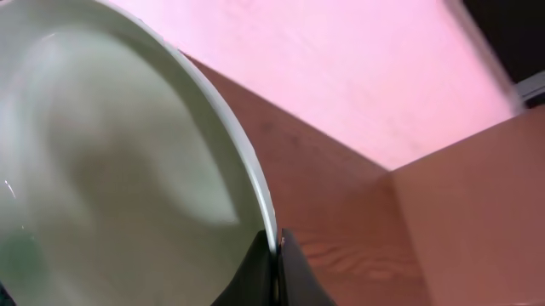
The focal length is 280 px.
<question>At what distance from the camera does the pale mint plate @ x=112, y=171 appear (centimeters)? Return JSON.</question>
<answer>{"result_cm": 12.5}</answer>
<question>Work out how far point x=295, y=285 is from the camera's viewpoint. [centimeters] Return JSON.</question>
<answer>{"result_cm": 6.1}</answer>
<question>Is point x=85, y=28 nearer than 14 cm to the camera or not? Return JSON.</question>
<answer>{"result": true}</answer>
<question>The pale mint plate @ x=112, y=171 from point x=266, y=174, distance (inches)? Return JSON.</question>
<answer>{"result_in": 15.8}</answer>
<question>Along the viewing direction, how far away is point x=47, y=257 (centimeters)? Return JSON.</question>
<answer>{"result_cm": 13.6}</answer>
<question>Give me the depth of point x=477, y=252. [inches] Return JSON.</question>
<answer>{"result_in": 26.2}</answer>
